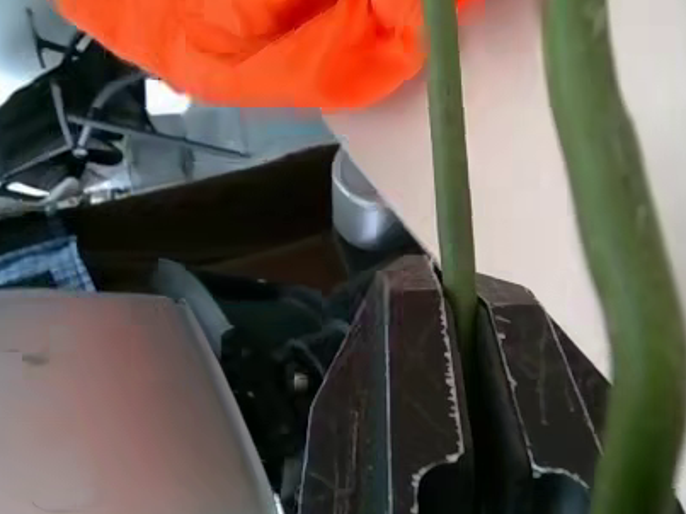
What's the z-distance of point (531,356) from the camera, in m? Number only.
0.067
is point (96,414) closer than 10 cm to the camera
no
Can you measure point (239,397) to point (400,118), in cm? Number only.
14.7
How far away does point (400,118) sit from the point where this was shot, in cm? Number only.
18.8
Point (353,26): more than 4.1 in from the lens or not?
yes
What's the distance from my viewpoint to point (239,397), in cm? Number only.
28.0
